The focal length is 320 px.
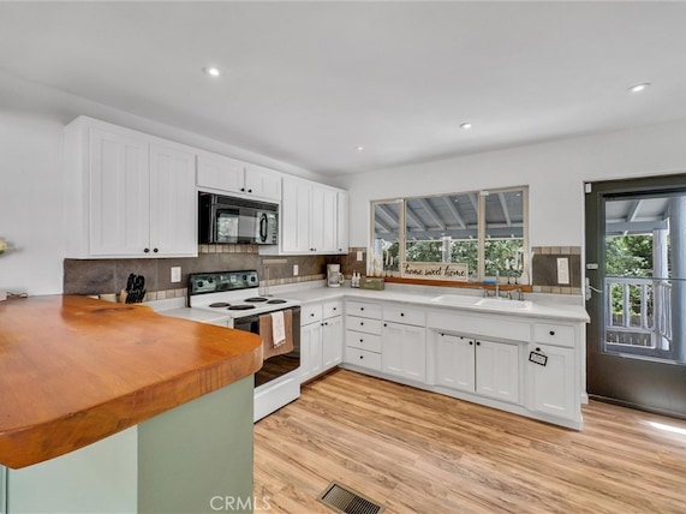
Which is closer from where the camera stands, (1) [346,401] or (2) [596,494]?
(2) [596,494]

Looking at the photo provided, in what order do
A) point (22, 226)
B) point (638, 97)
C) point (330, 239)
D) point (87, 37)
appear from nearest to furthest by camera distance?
point (87, 37) < point (22, 226) < point (638, 97) < point (330, 239)

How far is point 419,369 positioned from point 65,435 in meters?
3.11

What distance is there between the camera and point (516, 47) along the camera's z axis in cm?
174

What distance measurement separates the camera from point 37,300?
178 centimetres

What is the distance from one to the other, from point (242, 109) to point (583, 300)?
11.3ft

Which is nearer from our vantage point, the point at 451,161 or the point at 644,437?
the point at 644,437

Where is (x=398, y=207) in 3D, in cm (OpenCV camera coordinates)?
(70, -64, 419)

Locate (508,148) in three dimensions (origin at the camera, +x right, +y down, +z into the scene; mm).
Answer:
(1684, -1115, 3388)

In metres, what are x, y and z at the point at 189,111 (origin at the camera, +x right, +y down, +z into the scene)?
(-1.17, -1.11, 2.38)

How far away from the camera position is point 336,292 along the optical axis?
382 cm

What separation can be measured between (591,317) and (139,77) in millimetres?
4120

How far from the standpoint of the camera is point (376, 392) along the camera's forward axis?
3188 mm

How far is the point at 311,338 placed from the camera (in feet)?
10.7

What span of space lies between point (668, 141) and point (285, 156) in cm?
343

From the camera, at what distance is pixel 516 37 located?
65.5 inches

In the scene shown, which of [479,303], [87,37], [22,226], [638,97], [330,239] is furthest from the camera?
[330,239]

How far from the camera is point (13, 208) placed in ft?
6.14

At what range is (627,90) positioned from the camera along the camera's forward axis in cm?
223

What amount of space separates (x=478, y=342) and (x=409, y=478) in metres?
1.41

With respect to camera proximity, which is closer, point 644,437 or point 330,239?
point 644,437

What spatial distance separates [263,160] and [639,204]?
12.0 ft

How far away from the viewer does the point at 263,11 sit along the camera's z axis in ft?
4.66
